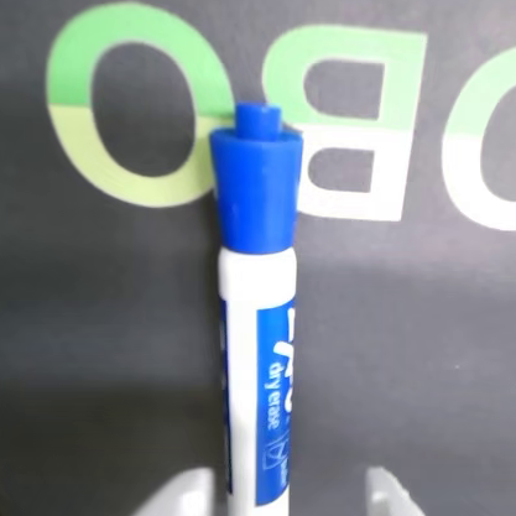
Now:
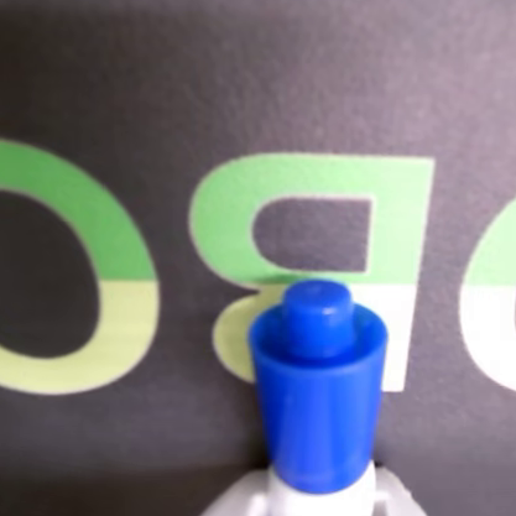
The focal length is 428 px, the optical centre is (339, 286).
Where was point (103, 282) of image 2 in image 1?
[198, 118]
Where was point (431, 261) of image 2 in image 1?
[423, 113]
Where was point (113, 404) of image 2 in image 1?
[194, 219]
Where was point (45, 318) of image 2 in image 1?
[155, 145]
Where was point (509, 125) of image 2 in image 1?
[476, 13]
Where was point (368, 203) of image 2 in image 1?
[382, 66]
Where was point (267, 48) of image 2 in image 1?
out of view
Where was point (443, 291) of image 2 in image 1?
[430, 138]
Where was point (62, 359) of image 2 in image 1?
[161, 179]
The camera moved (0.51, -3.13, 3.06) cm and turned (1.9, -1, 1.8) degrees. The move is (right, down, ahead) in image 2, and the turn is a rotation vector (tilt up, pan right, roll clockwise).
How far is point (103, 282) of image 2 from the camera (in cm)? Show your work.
In image 1: (198, 118)
Lens distortion: small
Without the rotation = (198, 118) rotated by (-1.9, 1, -1.8) degrees = (203, 139)
Shift in y = 139 - 282 = -143 px
Pixels from centre = 139 - 286 = -147 px
Depth = (focal length * move down - pixels from centre * move ahead) / shift = (428 * (-3.13) - (-147) * 3.06) / (-143) = (-1339.64 - (-449.82)) / (-143) = -889.82 / (-143) = 6.2 cm
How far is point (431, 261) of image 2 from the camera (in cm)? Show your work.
In image 1: (423, 113)
Lens distortion: small
Without the rotation = (423, 113) rotated by (-1.9, 1, -1.8) degrees = (424, 126)
Shift in y = 126 - 261 = -135 px
Pixels from centre = 126 - 286 = -160 px
Depth = (focal length * move down - pixels from centre * move ahead) / shift = (428 * (-3.13) - (-160) * 3.06) / (-135) = (-1339.64 - (-489.6)) / (-135) = -850.04 / (-135) = 6.3 cm
